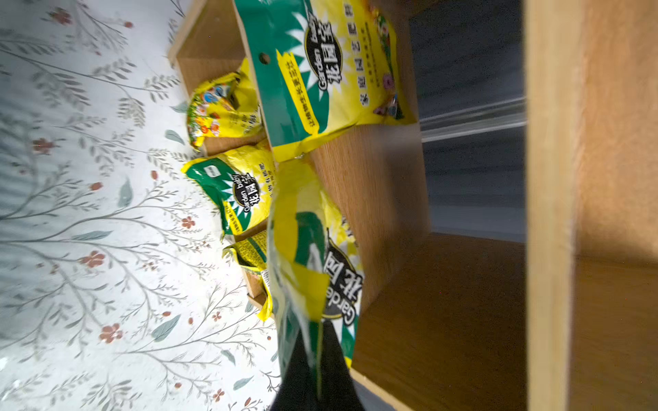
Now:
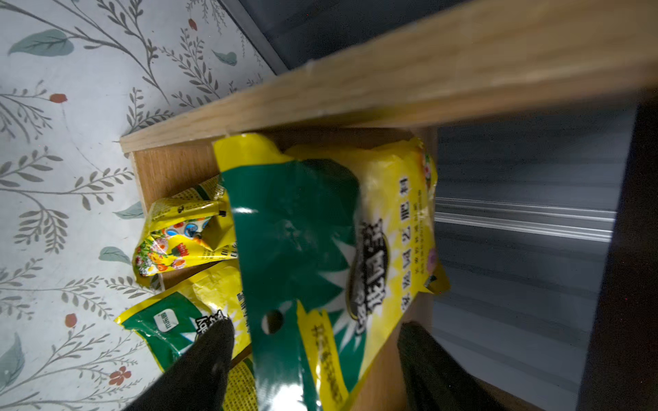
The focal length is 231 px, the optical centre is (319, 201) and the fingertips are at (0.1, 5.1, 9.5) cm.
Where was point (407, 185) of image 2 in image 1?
[351, 11]
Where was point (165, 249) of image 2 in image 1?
[205, 112]
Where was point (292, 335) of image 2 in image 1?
[275, 67]
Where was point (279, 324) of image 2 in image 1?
[267, 60]
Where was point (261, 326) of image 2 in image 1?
[258, 60]
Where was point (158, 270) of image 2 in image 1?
[202, 132]
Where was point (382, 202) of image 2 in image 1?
[329, 11]
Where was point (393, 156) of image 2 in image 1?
out of view
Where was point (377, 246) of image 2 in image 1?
[329, 40]
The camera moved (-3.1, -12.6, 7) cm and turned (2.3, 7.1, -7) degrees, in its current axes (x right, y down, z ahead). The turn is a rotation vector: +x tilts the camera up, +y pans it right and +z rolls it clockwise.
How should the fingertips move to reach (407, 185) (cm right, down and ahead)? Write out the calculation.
Match in image 1: (351, 11)
Lens distortion: small, but non-square pixels can throw off triangulation
Estimated depth ≈ 12.7 cm
Right of the camera = (x - centre x) * depth / focal length = (407 - 319) * 12.7 / 231 = 4.8 cm
Down from the camera = (y - centre y) * depth / focal length = (185 - 201) * 12.7 / 231 = -0.9 cm
Offset = (right, down, depth) - fingertips = (4.8, -0.9, 12.7) - (0.1, 5.1, 9.5) = (4.7, -6.0, 3.2) cm
If I closed now, would that point be between the fingertips? no
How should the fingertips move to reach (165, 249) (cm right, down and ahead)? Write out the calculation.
Match in image 1: (205, 112)
Lens distortion: small, but non-square pixels can throw off triangulation
Estimated depth ≈ 16.2 cm
Right of the camera ≈ -10.8 cm
Down from the camera ≈ 3.1 cm
Offset = (right, down, depth) - fingertips = (-10.8, 3.1, 16.2) - (0.1, 5.1, 9.5) = (-10.9, -2.0, 6.7) cm
If I closed now, would that point be between the fingertips? no
